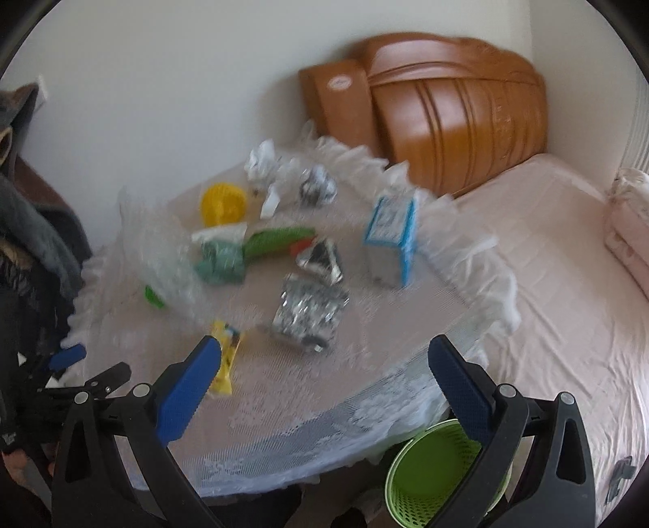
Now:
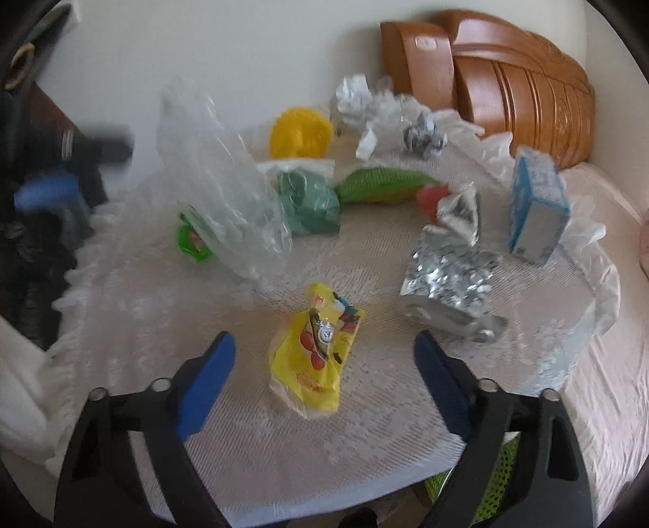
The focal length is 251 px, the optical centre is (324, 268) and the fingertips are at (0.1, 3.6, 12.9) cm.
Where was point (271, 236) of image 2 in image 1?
[190, 294]
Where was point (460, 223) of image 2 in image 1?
[319, 267]
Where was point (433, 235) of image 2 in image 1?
[290, 281]
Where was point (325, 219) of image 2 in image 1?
[233, 273]
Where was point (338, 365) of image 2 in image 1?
[228, 367]
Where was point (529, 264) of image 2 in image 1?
[388, 289]
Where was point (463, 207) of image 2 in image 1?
[321, 254]
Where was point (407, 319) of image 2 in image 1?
[277, 339]
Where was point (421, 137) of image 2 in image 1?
[311, 192]
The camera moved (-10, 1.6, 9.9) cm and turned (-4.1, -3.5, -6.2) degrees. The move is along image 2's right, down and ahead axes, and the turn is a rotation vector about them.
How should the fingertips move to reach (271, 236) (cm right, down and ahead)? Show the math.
Match in image 1: (190, 294)
Lens distortion: too large to triangulate
Depth by eye ≈ 17.1 cm
Right of the camera = (x - centre x) * depth / focal length = (271 - 324) * 17.1 / 251 = -3.6 cm
Down from the camera = (y - centre y) * depth / focal length = (236 - 268) * 17.1 / 251 = -2.2 cm
From the fingertips = (right, down, depth) - fingertips = (-3.6, -2.2, 17.1) - (0.1, 3.6, 12.9) = (-3.7, -5.8, 4.2) cm
Between the fingers? no
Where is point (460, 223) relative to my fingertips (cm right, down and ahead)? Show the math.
Match in image 1: (319, 267)
Lens distortion: too large to triangulate
Depth by eye ≈ 18.5 cm
Right of the camera ≈ 11.4 cm
Down from the camera ≈ -3.7 cm
From the fingertips = (right, down, depth) - fingertips = (11.4, -3.7, 18.5) - (0.1, 3.6, 12.9) = (11.3, -7.3, 5.6) cm
Between the fingers? no
